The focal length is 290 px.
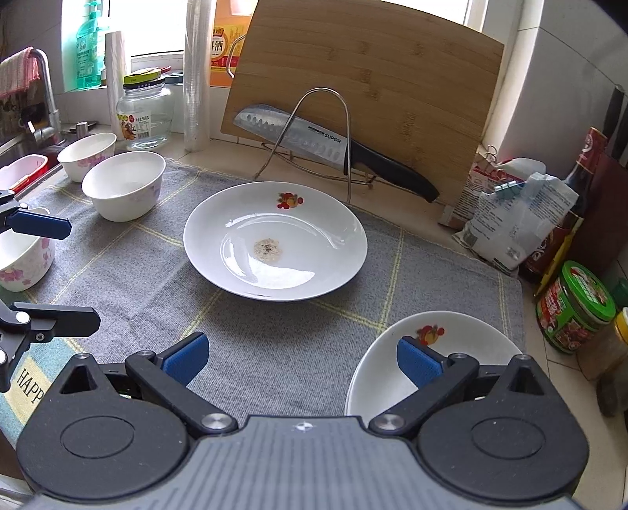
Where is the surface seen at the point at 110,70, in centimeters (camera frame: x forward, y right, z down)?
(37.4, -38.2, -38.7)

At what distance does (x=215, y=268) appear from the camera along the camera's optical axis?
255 mm

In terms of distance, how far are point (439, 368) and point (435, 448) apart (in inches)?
2.06

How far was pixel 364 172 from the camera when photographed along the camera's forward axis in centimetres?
35.9

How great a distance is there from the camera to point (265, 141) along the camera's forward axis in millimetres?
383

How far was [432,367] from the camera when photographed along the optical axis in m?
0.095

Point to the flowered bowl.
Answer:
(24, 258)

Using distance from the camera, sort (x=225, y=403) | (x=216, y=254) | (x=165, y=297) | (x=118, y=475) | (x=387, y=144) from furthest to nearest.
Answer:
(x=387, y=144)
(x=216, y=254)
(x=165, y=297)
(x=225, y=403)
(x=118, y=475)

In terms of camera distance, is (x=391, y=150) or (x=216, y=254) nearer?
(x=216, y=254)

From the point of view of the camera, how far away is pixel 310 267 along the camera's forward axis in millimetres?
288

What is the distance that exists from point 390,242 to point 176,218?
258 mm

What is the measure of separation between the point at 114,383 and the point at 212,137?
527 mm

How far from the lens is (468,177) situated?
0.351 metres

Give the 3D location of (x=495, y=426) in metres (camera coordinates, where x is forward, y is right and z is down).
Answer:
(0.046, 0.040, 0.033)

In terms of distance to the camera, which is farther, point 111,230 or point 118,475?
point 111,230

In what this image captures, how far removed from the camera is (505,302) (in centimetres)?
29.5

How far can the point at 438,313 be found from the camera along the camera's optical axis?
0.223 metres

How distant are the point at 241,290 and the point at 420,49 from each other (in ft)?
1.164
